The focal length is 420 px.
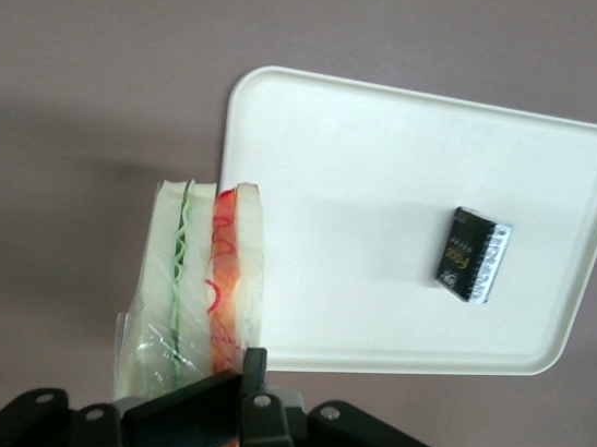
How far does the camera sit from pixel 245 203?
181mm

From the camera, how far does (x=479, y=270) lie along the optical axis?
1.165 ft

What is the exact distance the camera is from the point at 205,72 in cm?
32.9

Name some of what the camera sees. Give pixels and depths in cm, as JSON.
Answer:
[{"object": "sandwich", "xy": [199, 278], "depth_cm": 16.1}, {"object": "cream tray", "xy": [384, 180], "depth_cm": 37.6}]

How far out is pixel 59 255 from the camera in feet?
1.14

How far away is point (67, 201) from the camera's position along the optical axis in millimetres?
337

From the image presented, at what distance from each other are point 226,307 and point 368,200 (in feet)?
0.80

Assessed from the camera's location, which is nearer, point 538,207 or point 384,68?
point 384,68

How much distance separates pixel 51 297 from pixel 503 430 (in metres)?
0.50

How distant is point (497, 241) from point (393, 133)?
0.12m

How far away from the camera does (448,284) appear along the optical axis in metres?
0.39

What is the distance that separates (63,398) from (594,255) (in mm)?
489

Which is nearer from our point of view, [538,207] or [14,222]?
[14,222]

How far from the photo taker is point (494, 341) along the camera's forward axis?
446 mm

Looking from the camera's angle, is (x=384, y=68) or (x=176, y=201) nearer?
(x=176, y=201)

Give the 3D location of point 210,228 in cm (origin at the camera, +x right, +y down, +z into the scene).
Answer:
(-3.6, 0.2, 17.2)

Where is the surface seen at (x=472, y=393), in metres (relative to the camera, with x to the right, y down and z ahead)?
(0.191, 0.187, 0.461)

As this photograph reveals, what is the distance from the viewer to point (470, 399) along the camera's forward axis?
46.3 centimetres
